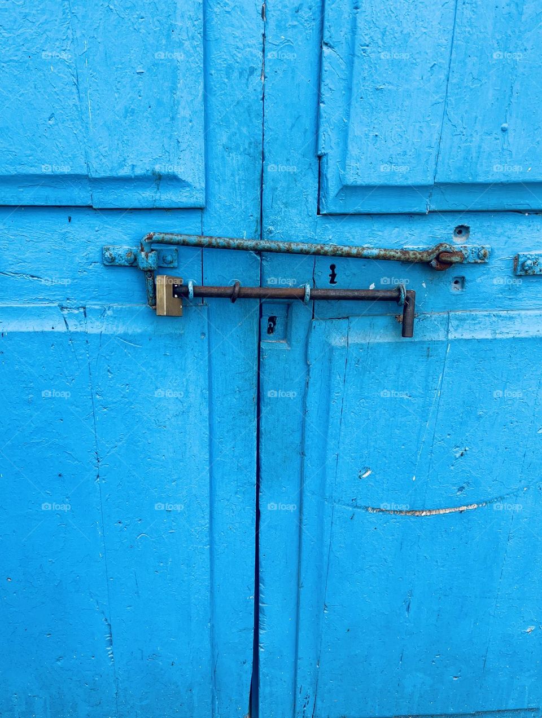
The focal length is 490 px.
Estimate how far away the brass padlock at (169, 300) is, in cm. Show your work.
Opposite edges: (169, 275), (168, 316)
Actual size: about 7.6 cm
Size in pixels = sqrt((169 - 168)^2 + (316 - 275)^2) = 41 px
Depth = focal length * actual size / size in pixels = 490 * 7.6 / 41 = 90.8 cm
